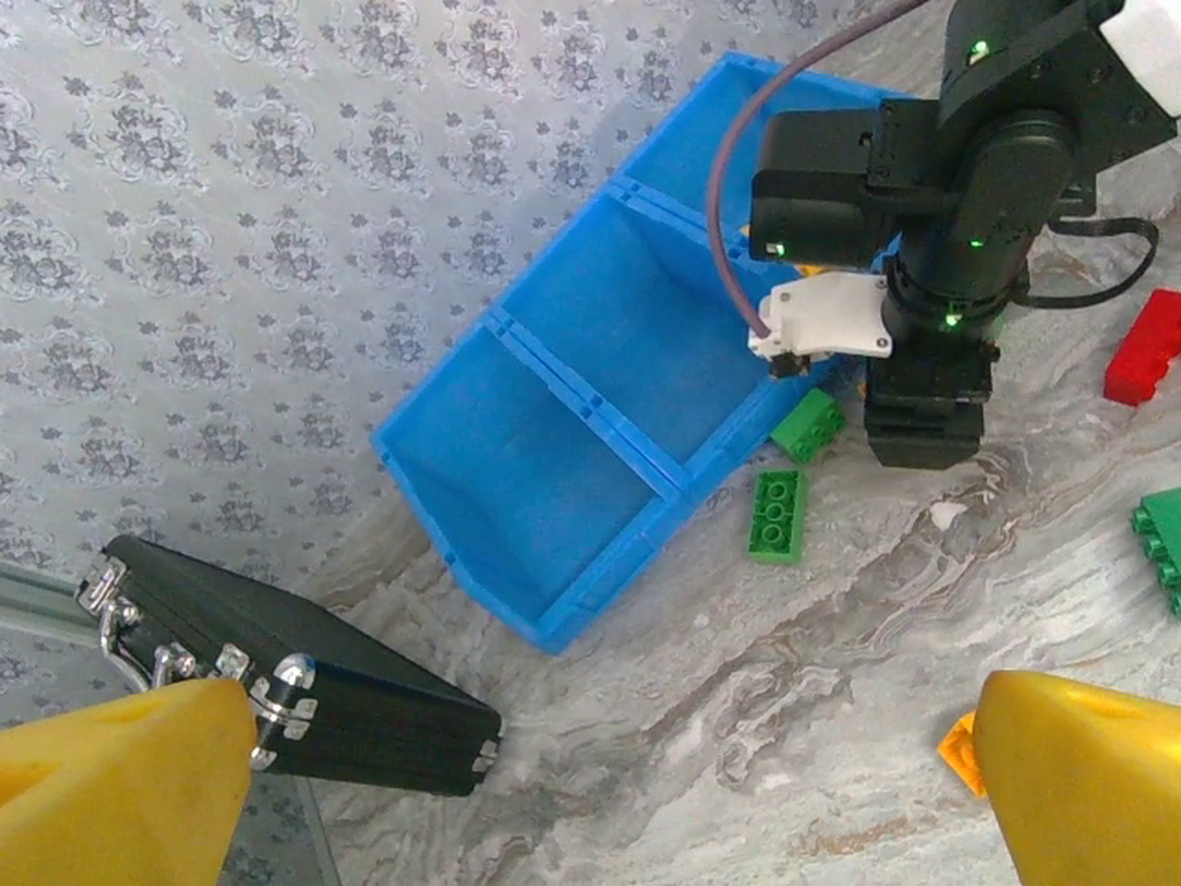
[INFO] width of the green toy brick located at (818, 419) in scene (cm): 4.8
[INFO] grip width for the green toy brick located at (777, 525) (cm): 3.4
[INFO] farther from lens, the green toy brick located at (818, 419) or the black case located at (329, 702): green toy brick
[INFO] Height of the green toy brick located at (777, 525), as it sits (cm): 2.2
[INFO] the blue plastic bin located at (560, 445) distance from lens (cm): 66.0
